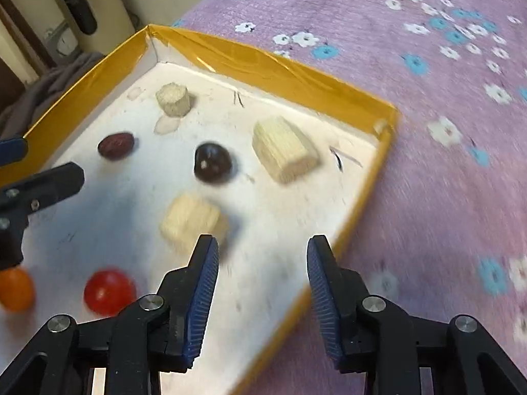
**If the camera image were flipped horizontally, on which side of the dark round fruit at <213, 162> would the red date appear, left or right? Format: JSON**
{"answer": "right"}

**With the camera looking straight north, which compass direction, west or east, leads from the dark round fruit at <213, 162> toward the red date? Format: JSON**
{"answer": "west"}

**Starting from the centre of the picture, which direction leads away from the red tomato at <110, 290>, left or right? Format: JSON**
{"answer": "right"}

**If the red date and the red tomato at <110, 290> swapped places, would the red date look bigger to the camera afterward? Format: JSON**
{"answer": "yes"}

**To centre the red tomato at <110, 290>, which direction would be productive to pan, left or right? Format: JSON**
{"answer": "left"}

